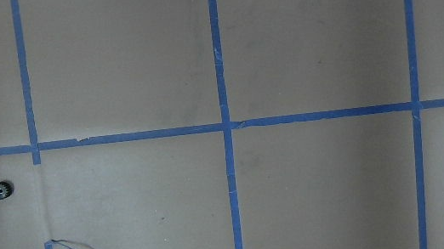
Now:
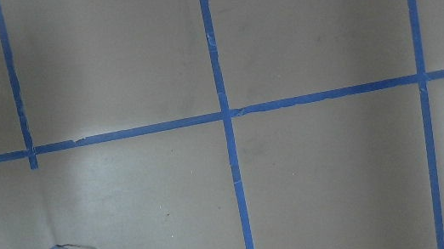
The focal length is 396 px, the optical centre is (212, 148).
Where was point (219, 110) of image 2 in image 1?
[220, 121]
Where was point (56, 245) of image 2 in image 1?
[51, 240]
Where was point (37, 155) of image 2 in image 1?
[41, 151]
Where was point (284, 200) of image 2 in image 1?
[276, 212]
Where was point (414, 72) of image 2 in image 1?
[409, 100]
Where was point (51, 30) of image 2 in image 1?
[65, 32]
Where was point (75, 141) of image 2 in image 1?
[79, 140]
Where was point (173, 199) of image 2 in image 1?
[169, 203]
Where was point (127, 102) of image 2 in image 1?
[132, 107]
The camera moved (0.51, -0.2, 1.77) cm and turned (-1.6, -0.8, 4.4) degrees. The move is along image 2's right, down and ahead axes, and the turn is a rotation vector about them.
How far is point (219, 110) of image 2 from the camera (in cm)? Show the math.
Same point in image 1: (220, 121)
Lens distortion: small
With the camera's turn undone = (220, 121) rotated by (1.6, 0.8, -4.4) degrees = (223, 109)
Disparity in x = 223 - 219 = 4 px, too small to triangulate
Depth by eye ~ 48.0 cm
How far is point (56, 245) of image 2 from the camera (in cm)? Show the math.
Same point in image 1: (51, 240)
Lens distortion: small
With the camera's turn undone = (51, 240) rotated by (1.6, 0.8, -4.4) degrees = (65, 240)
Disparity in x = 65 - 56 = 9 px, too small to triangulate
Depth by eye ~ 50.6 cm
